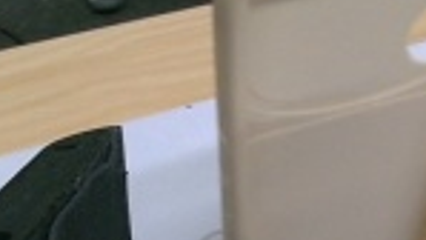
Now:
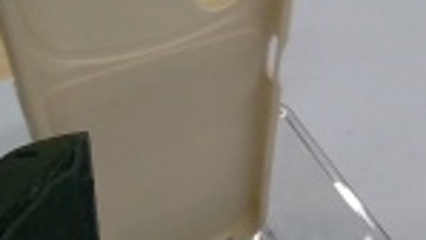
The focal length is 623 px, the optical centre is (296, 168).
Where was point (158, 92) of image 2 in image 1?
[351, 148]
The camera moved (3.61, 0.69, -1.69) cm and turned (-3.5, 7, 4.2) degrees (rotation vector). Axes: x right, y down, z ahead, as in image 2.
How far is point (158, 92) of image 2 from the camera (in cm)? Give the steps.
Match in image 1: (351, 148)
Lens distortion: small
Without the rotation = (351, 148) rotated by (3.5, -7, -4.2) degrees = (272, 109)
Parallax in x = 272 - 158 = 114 px
Pixels from centre = 272 - 296 = -24 px
Depth = (focal length * move right - pixels from centre * move ahead) / parallax = (623 * 3.61 - (-24) * (-1.69)) / 114 = (2249.03 - 40.56) / 114 = 2208.47 / 114 = 19.4 cm
